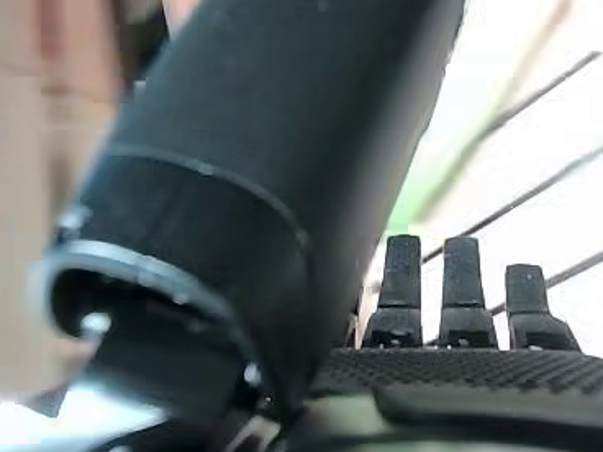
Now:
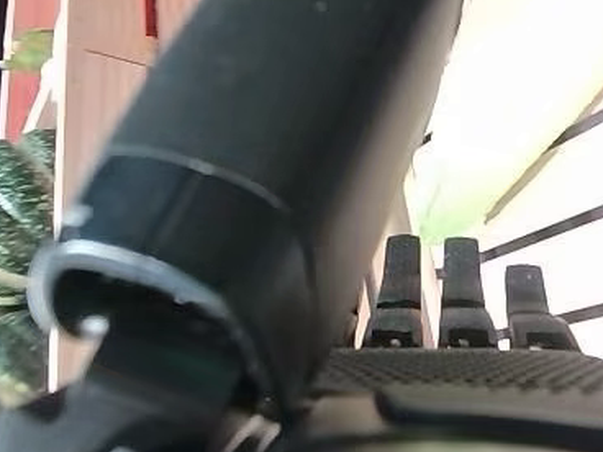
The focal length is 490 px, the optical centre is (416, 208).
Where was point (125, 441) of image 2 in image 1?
on the gripper
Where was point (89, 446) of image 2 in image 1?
on the gripper
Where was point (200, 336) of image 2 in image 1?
on the gripper
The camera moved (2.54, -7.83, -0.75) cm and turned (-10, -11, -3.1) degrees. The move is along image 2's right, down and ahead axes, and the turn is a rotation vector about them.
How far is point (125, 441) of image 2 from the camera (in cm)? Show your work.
In image 1: it moves with the camera, so can't triangulate
Estimated depth ~ 4.9 cm
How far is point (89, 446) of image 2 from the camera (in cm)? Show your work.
In image 1: it moves with the camera, so can't triangulate
Estimated depth ~ 4.8 cm
